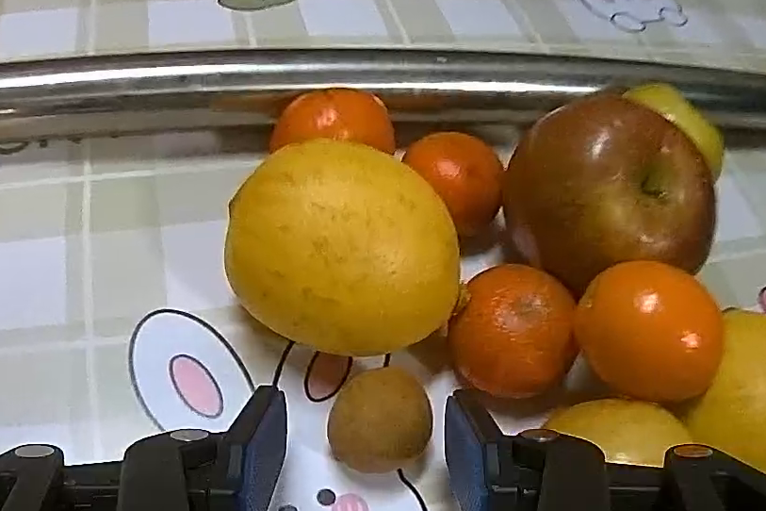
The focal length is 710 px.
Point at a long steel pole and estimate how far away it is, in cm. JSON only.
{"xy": [187, 86], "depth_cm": 22.2}
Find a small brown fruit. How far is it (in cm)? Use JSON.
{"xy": [381, 418], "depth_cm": 16.1}
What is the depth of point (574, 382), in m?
0.204
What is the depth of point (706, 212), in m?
0.189
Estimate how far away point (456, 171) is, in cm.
21.5
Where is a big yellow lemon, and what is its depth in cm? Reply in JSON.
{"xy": [343, 246], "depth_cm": 16.6}
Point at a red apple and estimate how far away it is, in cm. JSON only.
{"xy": [611, 194], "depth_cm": 18.0}
